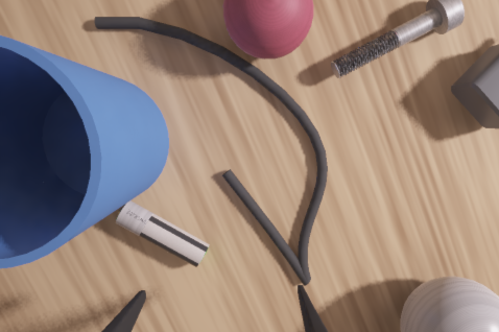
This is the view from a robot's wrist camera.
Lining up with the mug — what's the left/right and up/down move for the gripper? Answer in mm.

87 left / 57 up

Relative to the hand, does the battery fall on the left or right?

left

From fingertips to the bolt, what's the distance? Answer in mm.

170

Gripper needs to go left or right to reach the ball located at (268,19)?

right

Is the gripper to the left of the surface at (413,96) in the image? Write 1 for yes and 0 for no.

1

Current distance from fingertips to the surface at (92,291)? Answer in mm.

97

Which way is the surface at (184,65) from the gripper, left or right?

left

